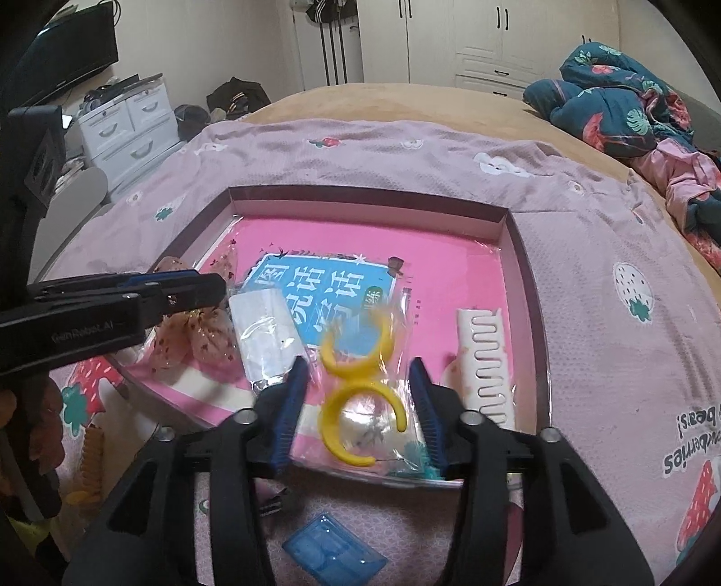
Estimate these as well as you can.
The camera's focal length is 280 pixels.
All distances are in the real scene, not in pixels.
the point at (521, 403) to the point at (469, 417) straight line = 9.6 centimetres
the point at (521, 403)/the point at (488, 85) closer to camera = The point at (521, 403)
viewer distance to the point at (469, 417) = 7.3 centimetres
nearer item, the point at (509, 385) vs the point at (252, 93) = The point at (509, 385)
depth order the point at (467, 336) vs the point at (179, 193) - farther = The point at (179, 193)
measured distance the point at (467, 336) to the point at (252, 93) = 230.9 centimetres
